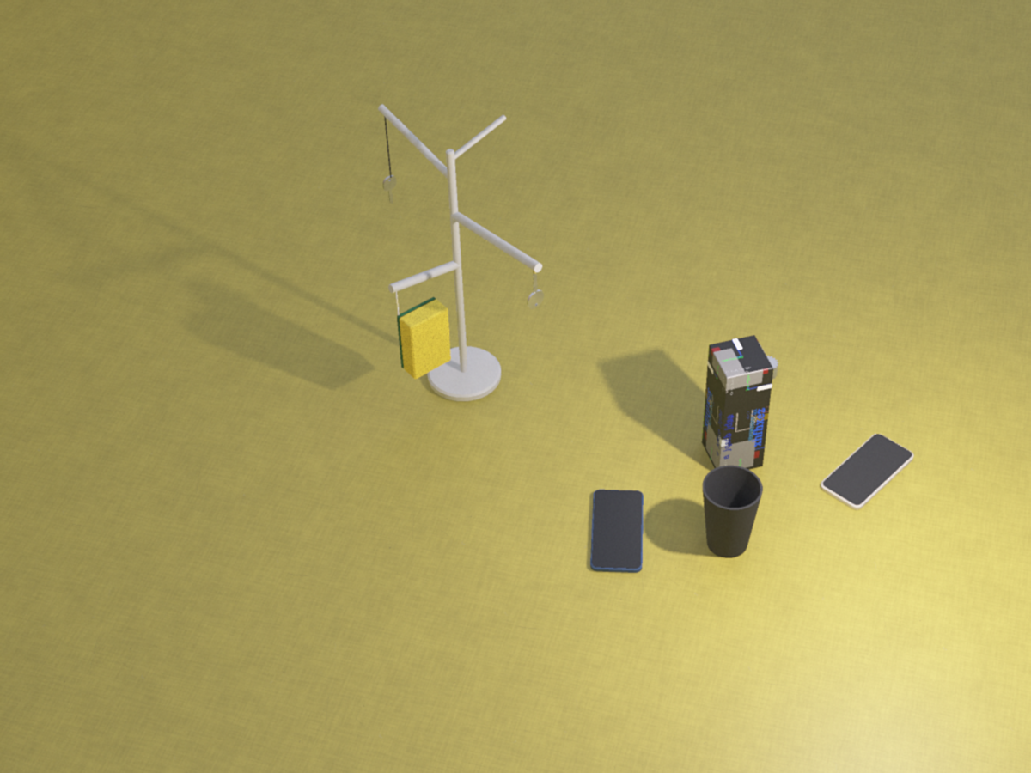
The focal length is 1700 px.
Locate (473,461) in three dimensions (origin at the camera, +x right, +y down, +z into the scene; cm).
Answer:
(-6.0, 10.8, 245.2)

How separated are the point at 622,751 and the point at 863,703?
1.024 feet

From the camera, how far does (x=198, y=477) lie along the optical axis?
2.44m

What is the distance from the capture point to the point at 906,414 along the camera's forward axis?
249.8 cm

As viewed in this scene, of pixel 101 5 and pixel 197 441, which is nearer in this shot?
pixel 197 441

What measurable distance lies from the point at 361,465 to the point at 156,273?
0.57 meters

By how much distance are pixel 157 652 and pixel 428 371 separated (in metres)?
0.56

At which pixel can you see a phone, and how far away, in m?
(617, 531), 2.340 m

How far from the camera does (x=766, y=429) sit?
7.796ft

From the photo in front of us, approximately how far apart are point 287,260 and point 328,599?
71.8cm

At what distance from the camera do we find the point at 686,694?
2153 mm

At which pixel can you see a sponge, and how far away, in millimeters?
(423, 337), 2409 millimeters

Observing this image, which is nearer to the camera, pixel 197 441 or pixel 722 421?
pixel 722 421

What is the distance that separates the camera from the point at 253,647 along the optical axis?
2224mm

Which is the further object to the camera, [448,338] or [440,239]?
[440,239]

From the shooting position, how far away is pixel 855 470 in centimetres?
241.0

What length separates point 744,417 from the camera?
2.35 meters

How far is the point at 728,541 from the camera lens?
2.28 metres

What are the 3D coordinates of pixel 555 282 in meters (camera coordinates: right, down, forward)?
(0.064, -0.168, 2.731)
